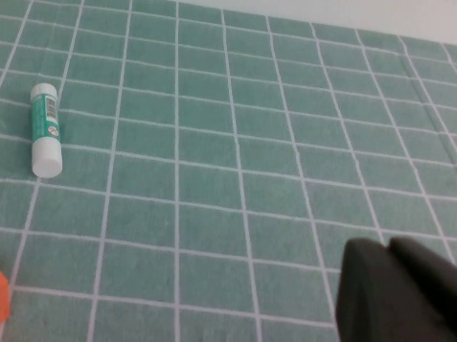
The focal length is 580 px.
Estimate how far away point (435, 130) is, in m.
0.536
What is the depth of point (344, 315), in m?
0.113
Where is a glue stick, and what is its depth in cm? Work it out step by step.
Location: (45, 125)
Edges: (33, 130), (59, 130)
Size in the image = 59 − 33 = 26 px
Real size ≈ 1.8 cm
Depth = focal length × real size / size in the image = 580 × 1.8 / 26 = 40.2 cm
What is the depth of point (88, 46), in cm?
54.7
